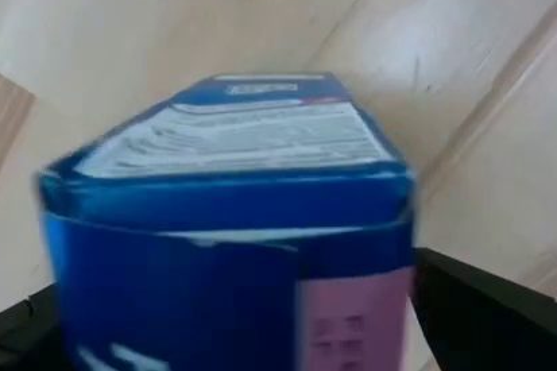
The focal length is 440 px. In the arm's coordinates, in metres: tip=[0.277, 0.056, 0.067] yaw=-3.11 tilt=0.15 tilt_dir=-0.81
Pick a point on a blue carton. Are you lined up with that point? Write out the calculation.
Blue carton: at (233, 251)
Spot straight below the gripper: (277, 263)
Error right in the picture ≈ -0.004 m
Error up in the picture ≈ 0.025 m
Picture right, in the arm's axes = (cos(yaw), sin(yaw)) = (cos(-3.11), sin(-3.11)) = (-1.000, -0.032)
Picture up, in the arm's axes = (-sin(yaw), cos(yaw)) = (0.032, -1.000)
Move = error right · picture right + error up · picture up = -0.004 · (-1.000, -0.032) + 0.025 · (0.032, -1.000) = (0.005, -0.025) m
Goal = tip + move = (0.277, 0.056) + (0.005, -0.025) = (0.282, 0.031) m
Length of the move = √(0.005² + (-0.025)²) = 0.025 m
Lined up (within 0.02 m)? 0.025 ≥ 0.02, so no
